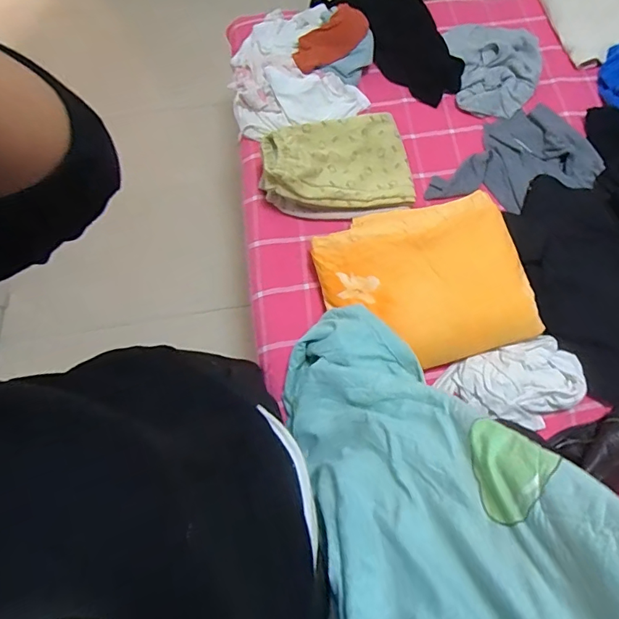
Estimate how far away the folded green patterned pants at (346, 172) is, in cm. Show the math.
Edges: (259, 184), (408, 160)
Actual span ~ 31.3 cm
Span in pixels = sqrt((408 - 259)**2 + (184 - 160)**2) = 151 px
Focal length ~ 470 px
Depth = focal length * actual span / span in pixels = 470 * 31.3 / 151 = 97.4 cm
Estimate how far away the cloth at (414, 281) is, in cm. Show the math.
Edges: (324, 307), (516, 247)
Actual span ~ 38.0 cm
Span in pixels = sqrt((516 - 324)**2 + (307 - 247)**2) = 201 px
Depth = focal length * actual span / span in pixels = 470 * 38.0 / 201 = 88.9 cm
